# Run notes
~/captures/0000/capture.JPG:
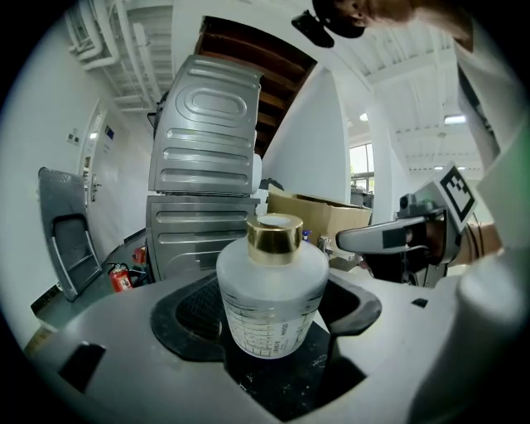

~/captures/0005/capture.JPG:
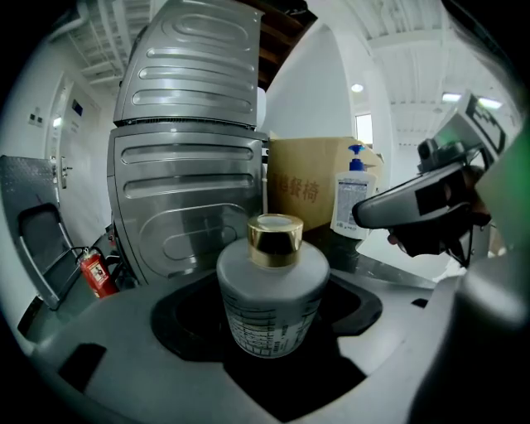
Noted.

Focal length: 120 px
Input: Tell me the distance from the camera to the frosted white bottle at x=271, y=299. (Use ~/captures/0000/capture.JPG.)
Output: 5.3 cm.
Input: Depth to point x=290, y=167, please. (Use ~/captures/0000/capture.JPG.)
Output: Point x=290, y=167 sits about 154.9 cm away.
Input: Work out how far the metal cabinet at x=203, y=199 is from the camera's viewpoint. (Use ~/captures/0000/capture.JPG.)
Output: Its depth is about 50.5 cm.
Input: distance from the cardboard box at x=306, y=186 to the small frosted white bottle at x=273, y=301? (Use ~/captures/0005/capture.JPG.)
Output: Close to 52.0 cm.
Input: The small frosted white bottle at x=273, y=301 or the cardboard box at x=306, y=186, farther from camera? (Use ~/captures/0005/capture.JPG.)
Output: The cardboard box lies farther out.
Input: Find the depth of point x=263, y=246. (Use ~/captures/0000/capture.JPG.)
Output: Roughly 6.8 cm from the viewpoint.
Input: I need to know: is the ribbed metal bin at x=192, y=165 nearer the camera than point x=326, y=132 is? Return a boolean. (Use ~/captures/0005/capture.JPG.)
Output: True
